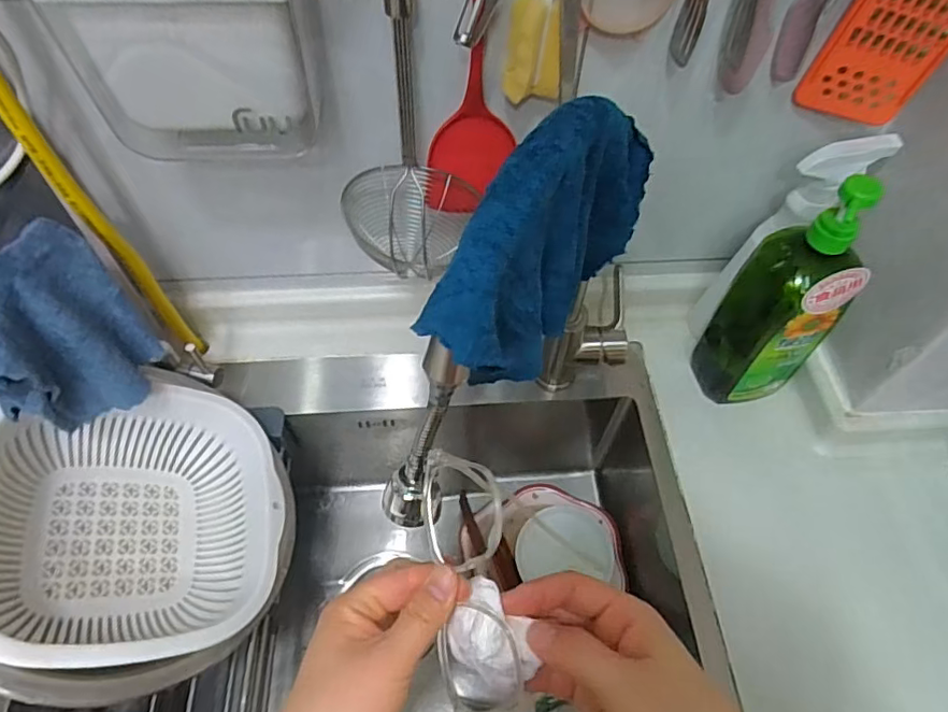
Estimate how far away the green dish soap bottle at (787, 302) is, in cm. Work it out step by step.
Opposite edges: (879, 179), (708, 398)
True size ≈ 27.5 cm
Size in pixels = √((879 - 708)² + (398 - 179)²) = 278 px
Focal length ≈ 600 px
Depth = focal length × true size / size in pixels = 600 × 27.5 / 278 = 59.4 cm
